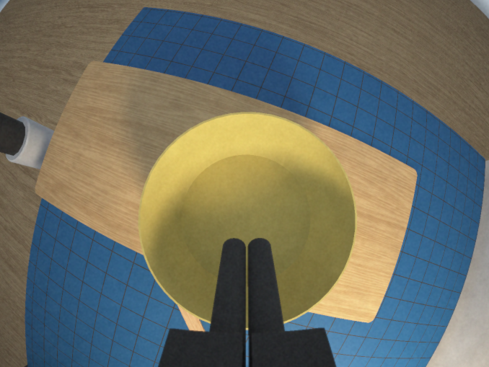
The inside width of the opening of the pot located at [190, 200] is 8.2 in.
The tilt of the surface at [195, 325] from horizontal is 0°.
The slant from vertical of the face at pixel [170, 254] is 16°.
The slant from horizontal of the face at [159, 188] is 83°.
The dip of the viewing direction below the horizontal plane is 83°.
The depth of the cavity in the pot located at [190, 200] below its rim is 3.4 in.
